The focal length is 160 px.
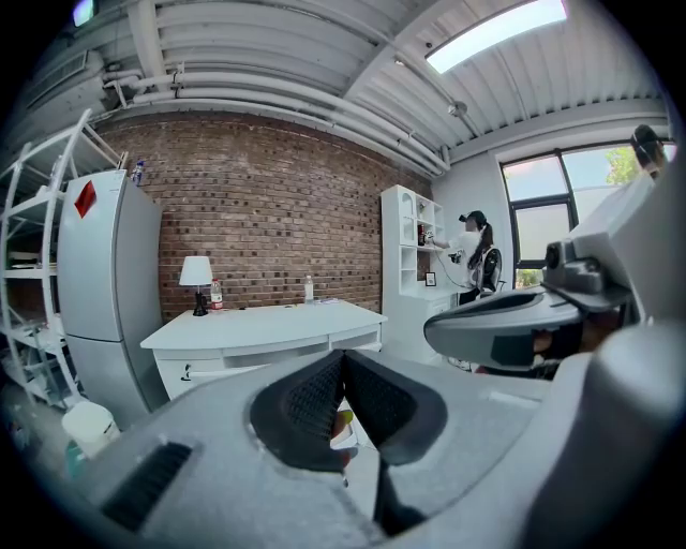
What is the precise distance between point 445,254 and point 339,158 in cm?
185.6

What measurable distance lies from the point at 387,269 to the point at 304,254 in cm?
89.5

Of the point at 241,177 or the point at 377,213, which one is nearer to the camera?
the point at 241,177

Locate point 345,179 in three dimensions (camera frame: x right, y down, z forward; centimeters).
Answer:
(3.3, -97.1, 159.7)

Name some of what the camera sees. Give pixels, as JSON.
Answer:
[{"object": "person", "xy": [477, 252]}]

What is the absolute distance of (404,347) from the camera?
147.7 centimetres

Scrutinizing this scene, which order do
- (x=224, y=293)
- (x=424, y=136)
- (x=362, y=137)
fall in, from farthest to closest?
(x=424, y=136), (x=362, y=137), (x=224, y=293)

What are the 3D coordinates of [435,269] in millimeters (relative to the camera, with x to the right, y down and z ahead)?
(1361, -8, 2174)

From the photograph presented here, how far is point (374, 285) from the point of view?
5.945ft

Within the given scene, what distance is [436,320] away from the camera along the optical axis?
11.1cm

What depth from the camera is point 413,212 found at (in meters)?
1.66

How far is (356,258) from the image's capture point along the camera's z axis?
66.17 inches

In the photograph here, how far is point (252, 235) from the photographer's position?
1184 mm

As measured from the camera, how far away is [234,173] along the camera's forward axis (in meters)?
1.08

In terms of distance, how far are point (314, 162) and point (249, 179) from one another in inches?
25.81

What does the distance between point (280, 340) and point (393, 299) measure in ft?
4.22

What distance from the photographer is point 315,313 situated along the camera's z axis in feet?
3.32

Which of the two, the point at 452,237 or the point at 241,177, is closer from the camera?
the point at 241,177
